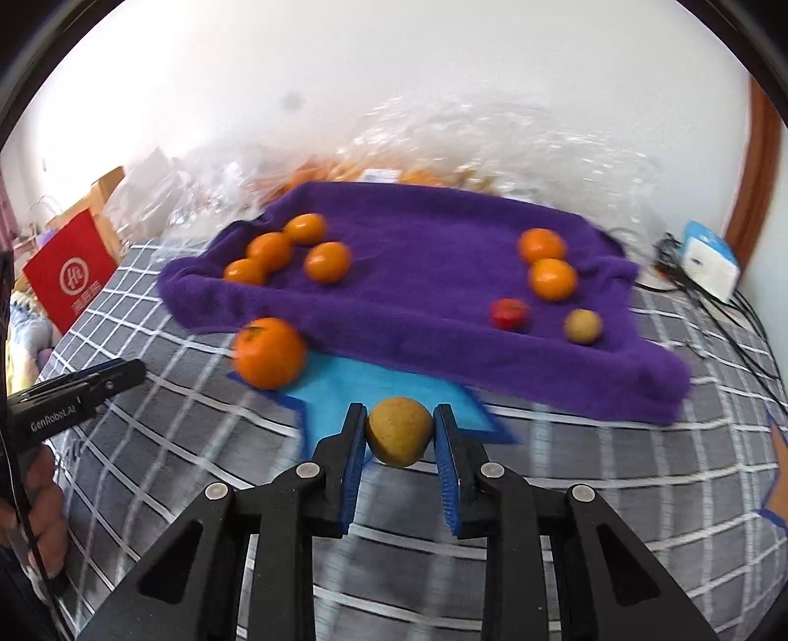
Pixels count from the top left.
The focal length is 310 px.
[request] What's nearer the camera in this picture, the yellow-green fruit at (400, 423) or the purple towel at (433, 254)?
[reply] The yellow-green fruit
[request] How wide must the gripper open to fit around the yellow-green fruit at (400, 423)?
[reply] 2.4 centimetres
[request] Please determine how far apart the purple towel at (433, 254) and the yellow-green fruit at (400, 423) are.
[reply] 18.6 centimetres
[request] Which one is closer to the lens, the small red fruit at (507, 312) or the grey checked bedspread at (231, 444), in this image?
[reply] The grey checked bedspread
